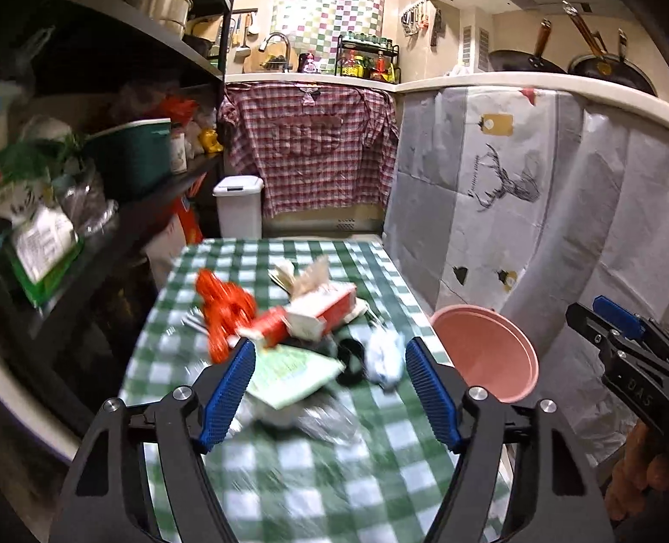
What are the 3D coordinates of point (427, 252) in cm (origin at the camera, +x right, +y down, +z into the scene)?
(34.0, -6.8, 92.2)

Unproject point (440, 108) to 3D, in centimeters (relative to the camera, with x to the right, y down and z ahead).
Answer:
(36.7, -55.9, 72.8)

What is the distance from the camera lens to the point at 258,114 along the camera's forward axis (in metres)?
0.983

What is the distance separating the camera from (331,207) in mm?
1356

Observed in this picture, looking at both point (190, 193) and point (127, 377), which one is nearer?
point (127, 377)

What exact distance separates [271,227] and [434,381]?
132.5 centimetres

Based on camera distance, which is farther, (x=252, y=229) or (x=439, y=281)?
(x=252, y=229)

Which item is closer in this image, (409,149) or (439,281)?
(439,281)

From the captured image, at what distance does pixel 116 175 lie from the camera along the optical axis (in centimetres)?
36.6

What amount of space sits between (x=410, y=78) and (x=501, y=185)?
1.194 meters

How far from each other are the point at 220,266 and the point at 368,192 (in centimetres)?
99.5

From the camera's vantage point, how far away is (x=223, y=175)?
43.19 inches

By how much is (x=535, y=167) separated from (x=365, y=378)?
1.846 feet

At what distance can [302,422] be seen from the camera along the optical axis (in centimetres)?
24.4

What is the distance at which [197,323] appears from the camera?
371 mm

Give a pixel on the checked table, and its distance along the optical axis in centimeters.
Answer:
(331,478), 20.7 centimeters

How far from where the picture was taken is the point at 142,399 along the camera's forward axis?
240 mm

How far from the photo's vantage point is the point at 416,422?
0.875ft
